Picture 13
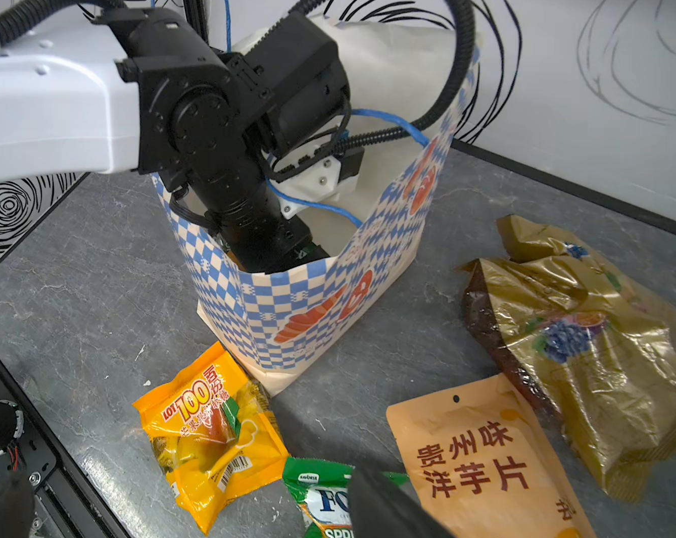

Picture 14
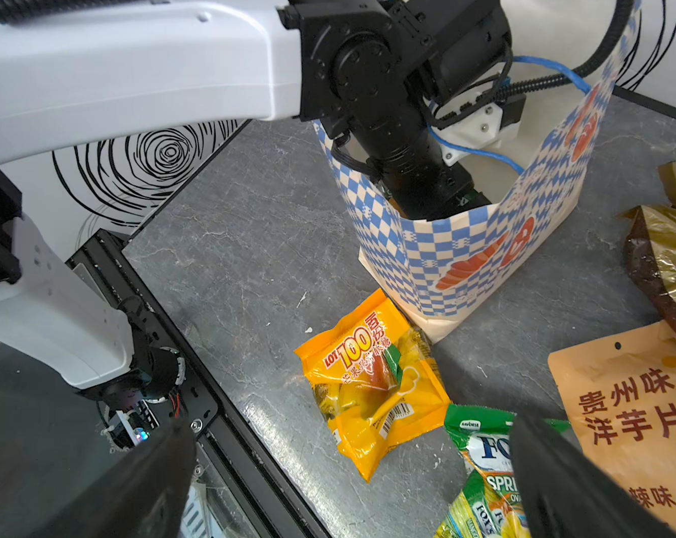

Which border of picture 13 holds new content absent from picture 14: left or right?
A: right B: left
A
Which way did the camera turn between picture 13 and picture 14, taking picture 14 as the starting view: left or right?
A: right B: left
A
